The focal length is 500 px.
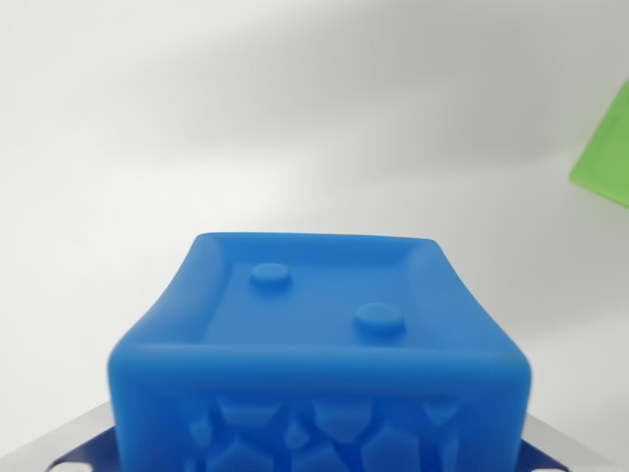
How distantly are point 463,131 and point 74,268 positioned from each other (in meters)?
0.221

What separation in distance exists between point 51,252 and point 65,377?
78 mm

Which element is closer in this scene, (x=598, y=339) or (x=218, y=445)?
(x=218, y=445)

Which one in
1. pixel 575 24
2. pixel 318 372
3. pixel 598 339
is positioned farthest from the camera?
pixel 598 339

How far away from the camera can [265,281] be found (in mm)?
86

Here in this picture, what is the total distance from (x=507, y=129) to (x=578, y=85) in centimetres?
3.8

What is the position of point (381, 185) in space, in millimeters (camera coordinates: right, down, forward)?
(31, -27, 261)

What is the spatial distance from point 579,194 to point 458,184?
0.207 ft

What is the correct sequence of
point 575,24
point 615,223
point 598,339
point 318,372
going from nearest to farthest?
point 318,372, point 575,24, point 615,223, point 598,339

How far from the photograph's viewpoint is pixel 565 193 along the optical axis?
261 mm

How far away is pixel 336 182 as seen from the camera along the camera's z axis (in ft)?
0.854

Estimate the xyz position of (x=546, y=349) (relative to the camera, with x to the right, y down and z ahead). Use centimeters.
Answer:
(12.9, 6.4, 28.8)

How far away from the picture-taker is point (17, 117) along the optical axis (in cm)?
25.2

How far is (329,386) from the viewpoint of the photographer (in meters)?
0.067

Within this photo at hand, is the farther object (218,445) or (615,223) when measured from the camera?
(615,223)

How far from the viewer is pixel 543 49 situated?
9.47 inches

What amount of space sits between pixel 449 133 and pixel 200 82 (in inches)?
4.98

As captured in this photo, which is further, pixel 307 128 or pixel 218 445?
pixel 307 128

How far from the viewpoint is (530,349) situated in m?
0.288

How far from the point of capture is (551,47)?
240 millimetres

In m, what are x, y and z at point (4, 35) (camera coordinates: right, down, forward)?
(-0.153, -0.097, 0.240)

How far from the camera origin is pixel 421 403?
6.9 centimetres

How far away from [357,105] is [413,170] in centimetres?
4.4
